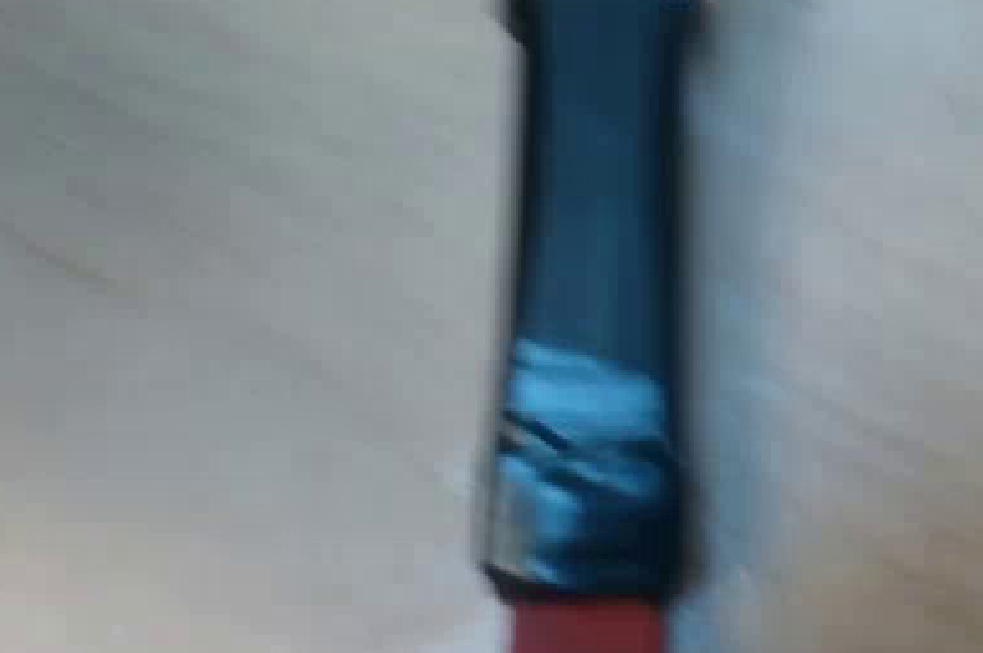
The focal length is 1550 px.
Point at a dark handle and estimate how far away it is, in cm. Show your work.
Position in the image: (593, 294)
Endpoints: (514, 283), (677, 287)
Apparent size = √((677 - 514)² + (287 - 283)²) = 163 px
True size ≈ 1.9 cm
Distance from the camera = focal length · true size / apparent size = 1550 · 1.9 / 163 = 18.1 cm
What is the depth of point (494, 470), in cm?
19.0
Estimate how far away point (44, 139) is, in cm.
22.2
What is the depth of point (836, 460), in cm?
21.1
